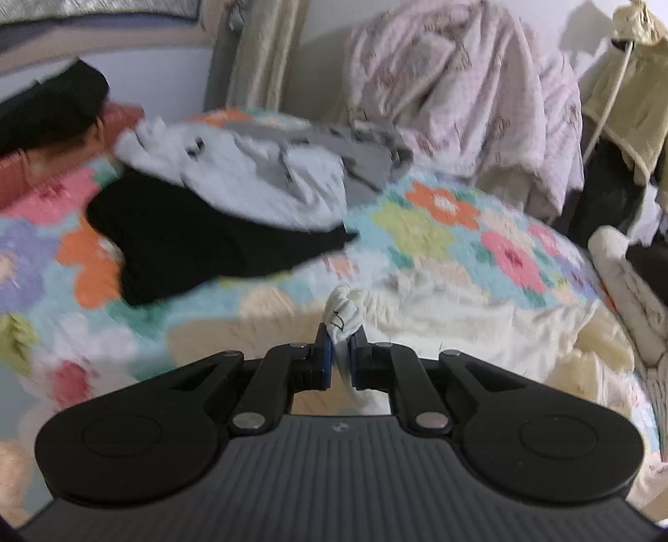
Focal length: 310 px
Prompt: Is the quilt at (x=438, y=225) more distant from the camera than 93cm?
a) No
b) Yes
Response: a

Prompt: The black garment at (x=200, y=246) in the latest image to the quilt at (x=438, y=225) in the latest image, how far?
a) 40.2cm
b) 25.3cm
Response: a

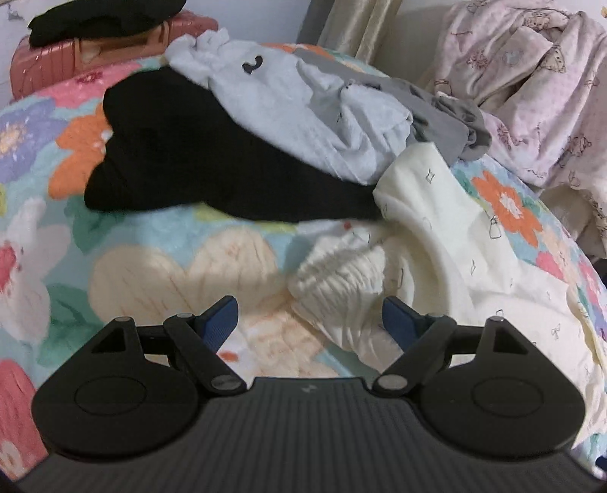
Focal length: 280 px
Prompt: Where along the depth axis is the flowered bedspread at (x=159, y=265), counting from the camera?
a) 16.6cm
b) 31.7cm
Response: a

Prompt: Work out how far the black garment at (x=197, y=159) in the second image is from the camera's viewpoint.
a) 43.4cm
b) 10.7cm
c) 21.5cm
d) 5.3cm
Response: c

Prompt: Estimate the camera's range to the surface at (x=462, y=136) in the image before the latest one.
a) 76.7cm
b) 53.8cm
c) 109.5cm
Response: a

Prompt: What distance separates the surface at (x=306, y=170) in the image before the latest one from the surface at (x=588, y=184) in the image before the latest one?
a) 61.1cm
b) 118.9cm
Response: b

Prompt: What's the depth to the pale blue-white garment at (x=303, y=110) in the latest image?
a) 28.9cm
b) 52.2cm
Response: a

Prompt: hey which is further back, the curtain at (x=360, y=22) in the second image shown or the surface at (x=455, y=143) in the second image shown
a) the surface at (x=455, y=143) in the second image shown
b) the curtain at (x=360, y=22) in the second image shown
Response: b

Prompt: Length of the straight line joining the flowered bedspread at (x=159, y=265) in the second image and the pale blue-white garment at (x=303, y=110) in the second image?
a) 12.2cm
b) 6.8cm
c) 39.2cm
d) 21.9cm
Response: d

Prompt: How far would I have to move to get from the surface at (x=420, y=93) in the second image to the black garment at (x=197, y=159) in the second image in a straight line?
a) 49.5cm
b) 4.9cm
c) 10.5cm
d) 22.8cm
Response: a

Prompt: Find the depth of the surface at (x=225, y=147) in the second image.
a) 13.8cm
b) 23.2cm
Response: b

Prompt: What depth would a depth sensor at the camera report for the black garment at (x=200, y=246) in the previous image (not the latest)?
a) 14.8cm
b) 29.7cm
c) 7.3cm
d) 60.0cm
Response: b

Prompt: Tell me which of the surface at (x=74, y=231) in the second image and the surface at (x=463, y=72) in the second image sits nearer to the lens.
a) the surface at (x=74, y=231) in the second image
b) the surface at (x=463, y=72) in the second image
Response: a

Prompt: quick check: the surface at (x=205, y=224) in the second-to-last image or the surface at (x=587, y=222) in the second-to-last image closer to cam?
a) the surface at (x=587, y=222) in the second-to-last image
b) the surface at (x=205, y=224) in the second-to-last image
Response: b

